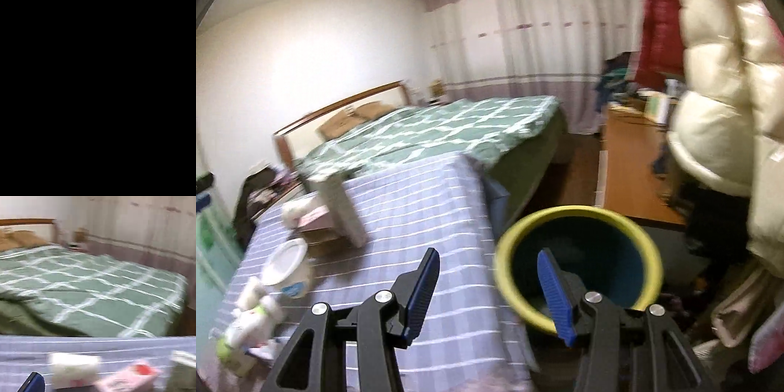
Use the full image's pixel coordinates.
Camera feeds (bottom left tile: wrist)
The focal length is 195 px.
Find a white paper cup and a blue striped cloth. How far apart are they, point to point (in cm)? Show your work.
White paper cup: at (72, 372), depth ≈ 32.0 cm
Blue striped cloth: at (2, 366), depth ≈ 34.4 cm
Difference in the image plane ≈ 16.3 cm
Depth difference = 34.4 − 32.0 = 2.4 cm
Straight-line distance = √(difference in the image plane² + depth difference²) = √(16.3² + 2.4²) = 16.5 cm
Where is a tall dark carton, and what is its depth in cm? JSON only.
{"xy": [182, 385], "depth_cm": 29.6}
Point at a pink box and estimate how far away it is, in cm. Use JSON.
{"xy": [113, 388], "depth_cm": 31.4}
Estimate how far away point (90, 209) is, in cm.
304.3
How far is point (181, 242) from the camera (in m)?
2.745
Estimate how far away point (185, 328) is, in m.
2.441
